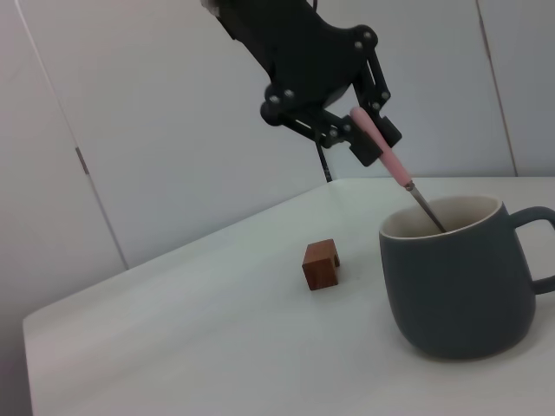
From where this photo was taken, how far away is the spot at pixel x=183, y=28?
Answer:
34.7 in
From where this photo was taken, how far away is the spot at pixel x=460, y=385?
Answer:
12.5 in
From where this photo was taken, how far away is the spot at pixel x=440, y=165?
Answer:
31.0 in
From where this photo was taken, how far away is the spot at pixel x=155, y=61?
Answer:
34.2 in
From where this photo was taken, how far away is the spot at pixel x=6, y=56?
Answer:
30.8 in
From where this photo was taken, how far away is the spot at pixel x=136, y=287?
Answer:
29.3 in
